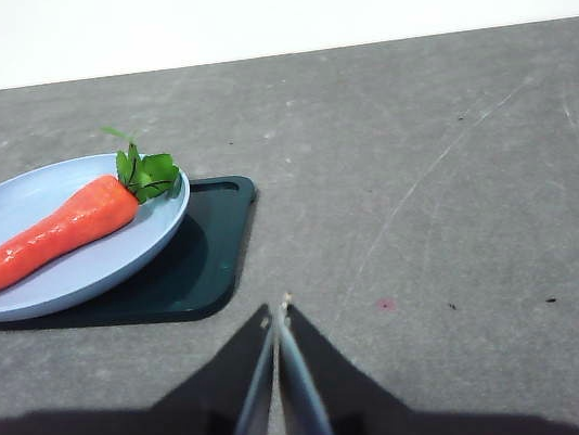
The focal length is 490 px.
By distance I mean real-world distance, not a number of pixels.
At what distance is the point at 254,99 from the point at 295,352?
514 millimetres

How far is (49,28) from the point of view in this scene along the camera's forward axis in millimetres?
707

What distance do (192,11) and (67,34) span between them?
0.190 meters

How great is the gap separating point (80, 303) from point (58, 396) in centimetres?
5.7

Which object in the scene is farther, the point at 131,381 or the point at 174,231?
the point at 174,231

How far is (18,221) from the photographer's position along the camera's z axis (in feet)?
1.283

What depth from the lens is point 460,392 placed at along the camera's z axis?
0.766 feet

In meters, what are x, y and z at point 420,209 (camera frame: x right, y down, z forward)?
(0.094, -0.005, 0.355)

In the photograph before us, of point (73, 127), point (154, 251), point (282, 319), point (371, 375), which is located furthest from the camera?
point (73, 127)

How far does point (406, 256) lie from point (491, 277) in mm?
51

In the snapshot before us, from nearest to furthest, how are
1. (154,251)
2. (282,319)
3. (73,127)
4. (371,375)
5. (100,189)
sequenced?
(282,319) → (371,375) → (154,251) → (100,189) → (73,127)

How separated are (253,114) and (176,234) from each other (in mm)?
228

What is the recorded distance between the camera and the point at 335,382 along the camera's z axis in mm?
88

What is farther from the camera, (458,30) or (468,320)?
(458,30)

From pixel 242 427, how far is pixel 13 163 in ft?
1.753

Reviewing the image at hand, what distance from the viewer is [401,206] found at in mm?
362

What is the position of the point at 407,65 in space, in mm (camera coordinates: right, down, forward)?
(144, -186, 606)

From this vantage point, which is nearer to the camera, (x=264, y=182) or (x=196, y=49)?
(x=264, y=182)

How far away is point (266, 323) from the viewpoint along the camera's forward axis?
4.48 inches

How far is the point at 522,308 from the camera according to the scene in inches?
10.60

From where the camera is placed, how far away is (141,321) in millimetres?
298

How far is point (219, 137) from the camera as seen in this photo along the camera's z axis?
508mm

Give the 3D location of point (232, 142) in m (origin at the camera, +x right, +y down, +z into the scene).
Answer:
(-0.058, -0.076, 0.494)
